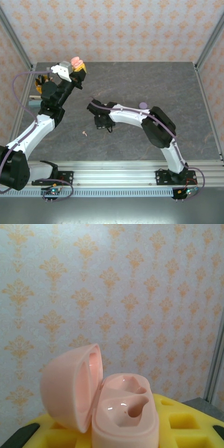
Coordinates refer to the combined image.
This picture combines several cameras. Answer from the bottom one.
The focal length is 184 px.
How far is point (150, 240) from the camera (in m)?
0.52
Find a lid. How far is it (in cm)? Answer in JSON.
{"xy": [69, 387], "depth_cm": 5.3}
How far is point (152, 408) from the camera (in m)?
0.06
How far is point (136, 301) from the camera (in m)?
0.55
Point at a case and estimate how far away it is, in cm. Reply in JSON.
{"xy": [125, 420], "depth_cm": 6.3}
